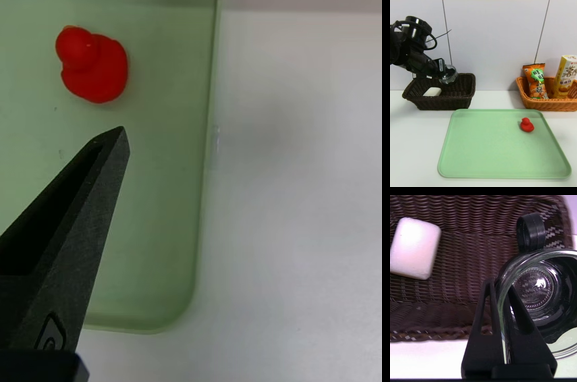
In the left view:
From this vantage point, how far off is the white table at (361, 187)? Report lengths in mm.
298 mm
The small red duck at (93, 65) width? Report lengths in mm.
45 mm
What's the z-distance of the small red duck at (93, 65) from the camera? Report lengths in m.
0.285 m
